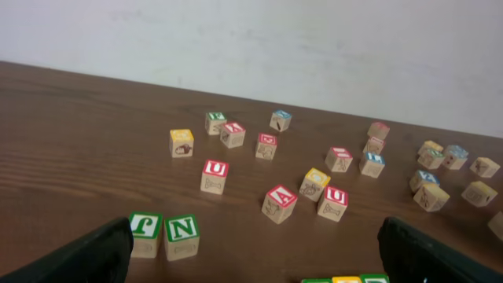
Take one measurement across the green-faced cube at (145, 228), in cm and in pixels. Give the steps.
Actual size ~ 4.2 cm
Endpoints: (145, 212), (145, 257)
Size in the image = 257 - 212 = 45 px
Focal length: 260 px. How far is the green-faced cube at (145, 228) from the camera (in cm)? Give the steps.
Distance = focal length * actual size / size in the image = 260 * 4.2 / 45 = 24.3 cm
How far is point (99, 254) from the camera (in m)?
0.079
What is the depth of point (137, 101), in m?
0.502
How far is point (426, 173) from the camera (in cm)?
43.2
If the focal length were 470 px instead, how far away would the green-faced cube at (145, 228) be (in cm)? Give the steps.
Distance = focal length * actual size / size in the image = 470 * 4.2 / 45 = 43.9 cm
